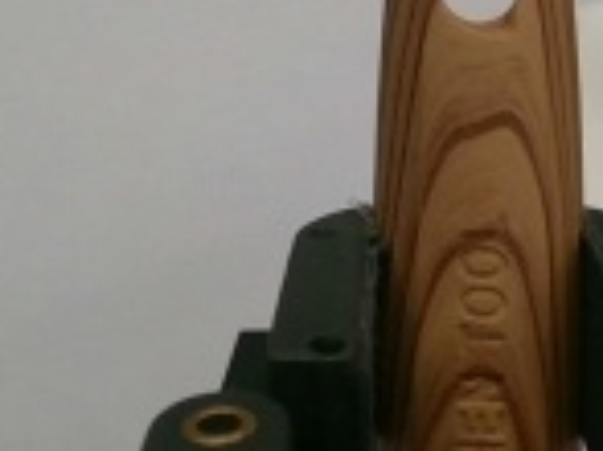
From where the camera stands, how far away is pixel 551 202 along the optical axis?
0.09m

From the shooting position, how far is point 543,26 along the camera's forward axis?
0.306 ft

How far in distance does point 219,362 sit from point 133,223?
66 mm

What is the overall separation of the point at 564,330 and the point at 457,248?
1.5cm

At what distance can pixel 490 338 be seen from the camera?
90 millimetres

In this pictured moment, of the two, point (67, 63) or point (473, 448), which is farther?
point (67, 63)

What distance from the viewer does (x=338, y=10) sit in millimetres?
398

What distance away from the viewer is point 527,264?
0.299 feet

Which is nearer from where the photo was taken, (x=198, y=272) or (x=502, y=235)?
(x=502, y=235)

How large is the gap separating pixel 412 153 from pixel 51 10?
0.33 meters

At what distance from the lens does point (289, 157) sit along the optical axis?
334 mm

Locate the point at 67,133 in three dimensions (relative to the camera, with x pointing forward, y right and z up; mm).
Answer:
(341, -86, 34)

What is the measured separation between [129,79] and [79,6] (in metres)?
0.06

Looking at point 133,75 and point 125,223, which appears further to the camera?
point 133,75

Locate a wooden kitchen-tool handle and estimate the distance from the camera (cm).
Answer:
[477, 252], 9.1 cm

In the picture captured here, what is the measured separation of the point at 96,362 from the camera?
272 mm

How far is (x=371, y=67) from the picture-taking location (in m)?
0.37

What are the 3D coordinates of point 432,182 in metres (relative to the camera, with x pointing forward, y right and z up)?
(0.093, 0.014, 0.005)
